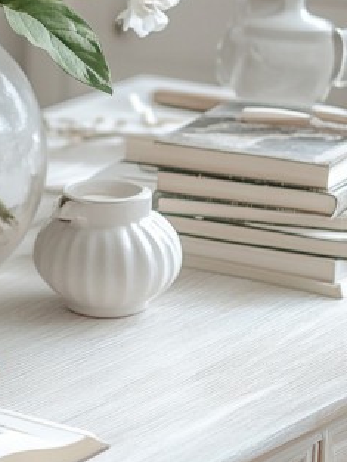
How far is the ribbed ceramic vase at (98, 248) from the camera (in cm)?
251.9
